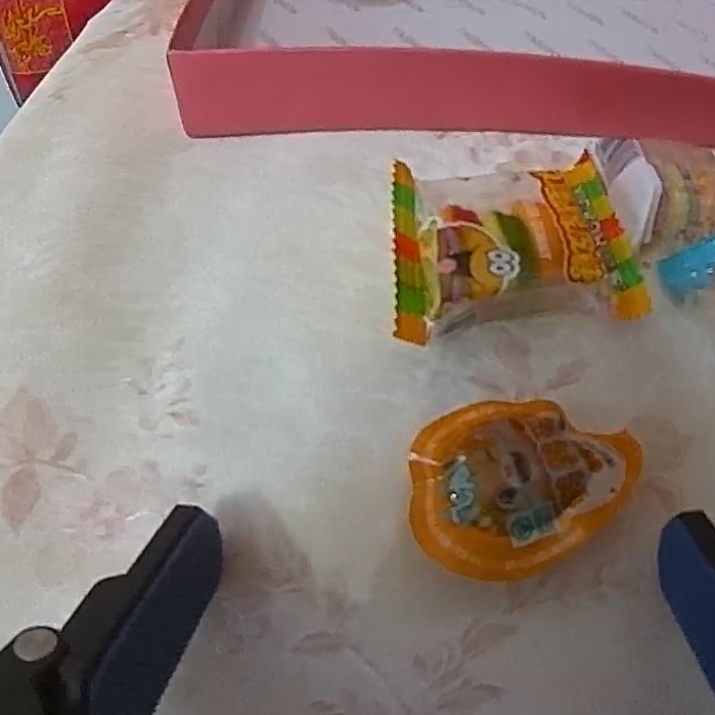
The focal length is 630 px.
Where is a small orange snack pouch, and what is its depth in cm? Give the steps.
Location: (509, 488)
Endpoints: (412, 490), (632, 490)
Size in pixels = 632 - 412 = 220 px
True size: about 4.4 cm
Depth = focal length * true size / size in pixels = 630 * 4.4 / 220 = 12.6 cm
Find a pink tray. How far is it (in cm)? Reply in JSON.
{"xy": [339, 12], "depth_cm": 23.5}
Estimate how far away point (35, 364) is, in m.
0.136
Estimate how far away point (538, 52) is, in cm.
22.7
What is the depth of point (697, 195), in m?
0.156
